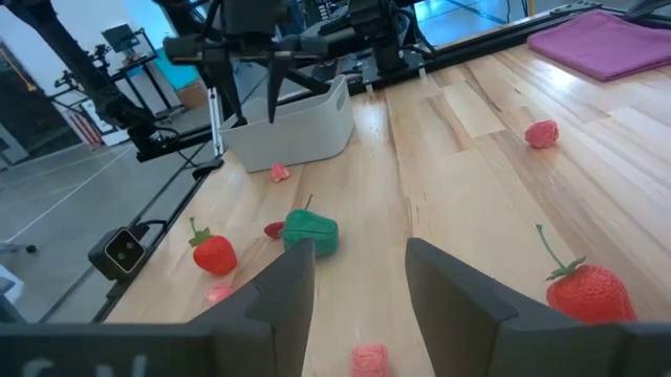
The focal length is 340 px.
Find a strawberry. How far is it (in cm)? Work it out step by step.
Position in the image: (215, 258)
Edge pixels: (191, 239), (235, 266)
Apparent size = √((235 - 191)² + (266 - 239)²) = 52 px
Physical size ≈ 5.8 cm
Depth = focal length · physical size / apparent size = 340 · 5.8 / 52 = 37.9 cm
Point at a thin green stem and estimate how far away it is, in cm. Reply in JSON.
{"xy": [539, 226], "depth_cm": 26.7}
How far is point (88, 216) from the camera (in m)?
3.102
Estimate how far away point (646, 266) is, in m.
0.220
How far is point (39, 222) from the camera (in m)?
3.404
